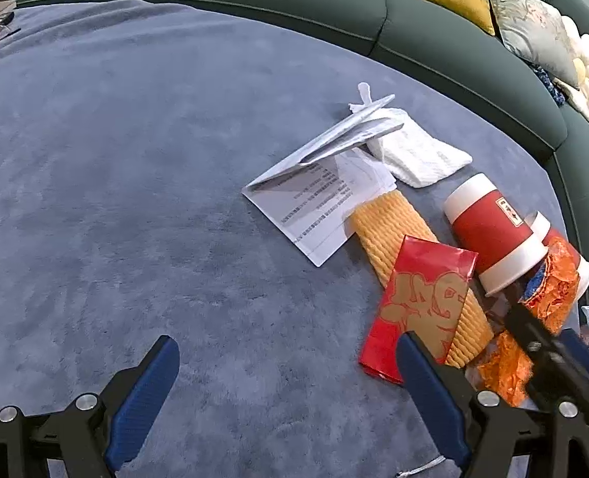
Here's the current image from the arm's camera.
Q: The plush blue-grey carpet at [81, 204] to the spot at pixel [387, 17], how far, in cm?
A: 82.5
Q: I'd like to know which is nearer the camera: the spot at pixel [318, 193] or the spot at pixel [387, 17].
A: spot at pixel [318, 193]
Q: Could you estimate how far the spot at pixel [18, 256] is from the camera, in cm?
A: 15.4
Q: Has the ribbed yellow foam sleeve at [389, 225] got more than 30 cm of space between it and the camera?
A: No.
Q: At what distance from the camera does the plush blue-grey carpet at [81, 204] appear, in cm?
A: 18.4
